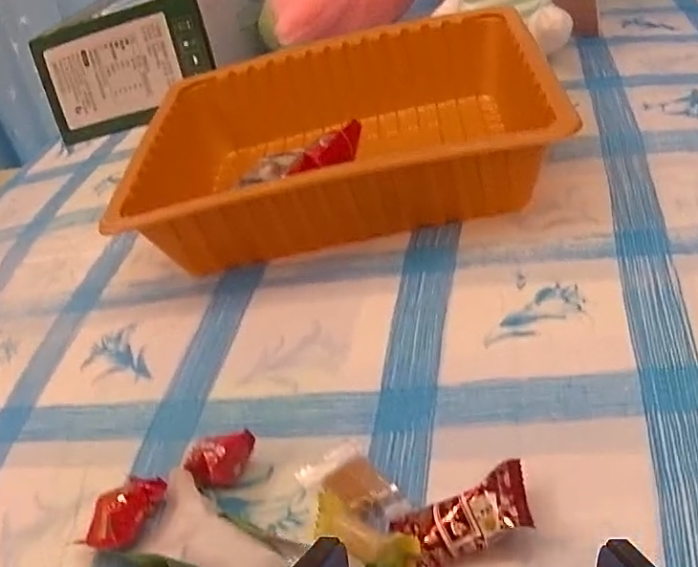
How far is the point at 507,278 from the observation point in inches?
14.25

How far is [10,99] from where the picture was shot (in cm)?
136.6

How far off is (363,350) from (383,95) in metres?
0.261

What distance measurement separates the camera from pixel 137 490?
288mm

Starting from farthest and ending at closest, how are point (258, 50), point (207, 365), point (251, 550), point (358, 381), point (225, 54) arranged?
point (258, 50) > point (225, 54) > point (207, 365) > point (358, 381) > point (251, 550)

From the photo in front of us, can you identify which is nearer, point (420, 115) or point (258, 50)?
point (420, 115)

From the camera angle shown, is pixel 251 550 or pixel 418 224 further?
pixel 418 224

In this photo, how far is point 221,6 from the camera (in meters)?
0.673

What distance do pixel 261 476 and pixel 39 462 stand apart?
0.447ft

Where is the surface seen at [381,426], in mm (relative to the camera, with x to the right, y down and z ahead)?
(14, 61, 303)

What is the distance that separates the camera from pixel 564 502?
24.6 cm

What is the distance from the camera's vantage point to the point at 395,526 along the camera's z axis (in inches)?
9.76

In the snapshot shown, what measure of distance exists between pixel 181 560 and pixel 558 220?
269 millimetres

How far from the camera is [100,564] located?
0.280 m

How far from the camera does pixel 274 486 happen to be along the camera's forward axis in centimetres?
29.2

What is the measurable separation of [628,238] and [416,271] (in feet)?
0.383

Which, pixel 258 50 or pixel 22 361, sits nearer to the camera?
pixel 22 361

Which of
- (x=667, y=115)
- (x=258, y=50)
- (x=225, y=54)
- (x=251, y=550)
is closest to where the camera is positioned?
(x=251, y=550)

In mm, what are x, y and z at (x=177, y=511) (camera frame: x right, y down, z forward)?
(-76, 94, 290)

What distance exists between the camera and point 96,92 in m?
0.694

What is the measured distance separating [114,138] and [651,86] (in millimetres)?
514

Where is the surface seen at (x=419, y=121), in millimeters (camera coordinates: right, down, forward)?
(50, -121, 525)

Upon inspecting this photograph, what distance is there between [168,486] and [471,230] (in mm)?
219
